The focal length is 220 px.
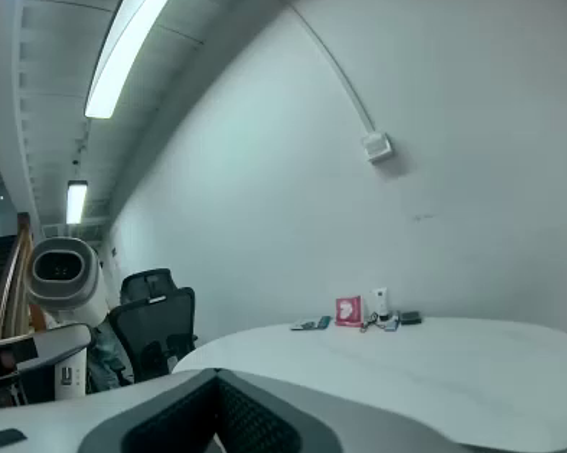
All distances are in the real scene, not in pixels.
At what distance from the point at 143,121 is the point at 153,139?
0.24 m

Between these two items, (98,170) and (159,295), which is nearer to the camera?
(159,295)

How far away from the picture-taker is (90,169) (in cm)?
189.8

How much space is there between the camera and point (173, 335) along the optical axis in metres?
1.05

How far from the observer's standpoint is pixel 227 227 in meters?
1.22

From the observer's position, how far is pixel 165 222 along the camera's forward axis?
65.45 inches

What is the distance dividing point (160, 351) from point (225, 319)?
1.483 ft

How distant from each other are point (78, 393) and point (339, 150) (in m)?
0.95

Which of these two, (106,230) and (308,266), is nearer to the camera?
(308,266)

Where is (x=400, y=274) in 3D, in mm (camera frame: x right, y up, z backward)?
(406, -150, -739)

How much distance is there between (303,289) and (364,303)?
26.4 cm

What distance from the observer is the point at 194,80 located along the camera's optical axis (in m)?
1.32

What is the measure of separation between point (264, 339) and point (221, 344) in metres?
0.20

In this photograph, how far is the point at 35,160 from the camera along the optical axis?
4.265ft

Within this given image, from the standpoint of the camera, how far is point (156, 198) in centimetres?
173.8

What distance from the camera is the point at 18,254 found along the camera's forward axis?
122.6 centimetres

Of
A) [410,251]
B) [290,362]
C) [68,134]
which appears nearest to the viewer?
[290,362]

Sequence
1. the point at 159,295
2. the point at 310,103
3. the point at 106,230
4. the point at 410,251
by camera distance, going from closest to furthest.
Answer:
1. the point at 410,251
2. the point at 310,103
3. the point at 159,295
4. the point at 106,230

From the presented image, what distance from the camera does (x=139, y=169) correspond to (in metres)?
1.93

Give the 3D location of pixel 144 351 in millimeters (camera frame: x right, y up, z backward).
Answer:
(-731, -682, -895)

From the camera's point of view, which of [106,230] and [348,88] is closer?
[348,88]

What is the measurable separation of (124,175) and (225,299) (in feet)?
7.11

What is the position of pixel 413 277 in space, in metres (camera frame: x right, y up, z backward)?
(0.442, -0.154, -0.714)
